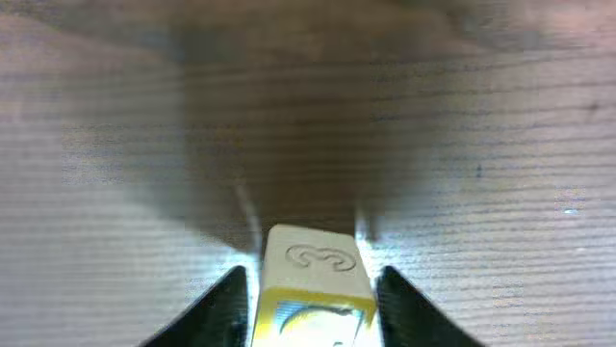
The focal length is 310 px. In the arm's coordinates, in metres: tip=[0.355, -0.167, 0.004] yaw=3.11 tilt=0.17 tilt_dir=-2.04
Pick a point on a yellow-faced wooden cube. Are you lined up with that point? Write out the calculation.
Yellow-faced wooden cube: pixel (313, 280)
Where the gripper would land: (307, 284)
Error right in the image ≈ 0.002 m
Error up in the image ≈ 0.010 m
Image right, in the arm's axes = (cos(yaw), sin(yaw)) = (cos(3.11), sin(3.11)) = (-1.000, 0.032)
Image up, in the arm's axes = (-sin(yaw), cos(yaw)) = (-0.032, -1.000)
Move = error right × image right + error up × image up = 0.002 × (-1.000, 0.032) + 0.010 × (-0.032, -1.000) = (-0.002, -0.010) m
Goal = tip + move = (0.355, -0.167) + (-0.002, -0.010) = (0.353, -0.177) m
Distance to move = √((-0.002)² + (-0.010)²) = 0.010 m
Lined up (within 0.02 m)? 0.010 < 0.02, so yes
